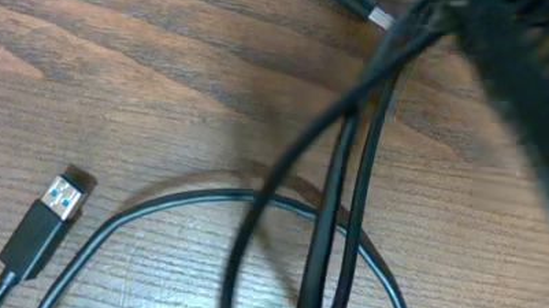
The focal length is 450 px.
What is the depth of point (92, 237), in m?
0.169
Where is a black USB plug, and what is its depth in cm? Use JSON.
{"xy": [48, 219], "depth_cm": 16.6}
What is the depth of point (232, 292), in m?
0.175
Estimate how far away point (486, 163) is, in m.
0.177
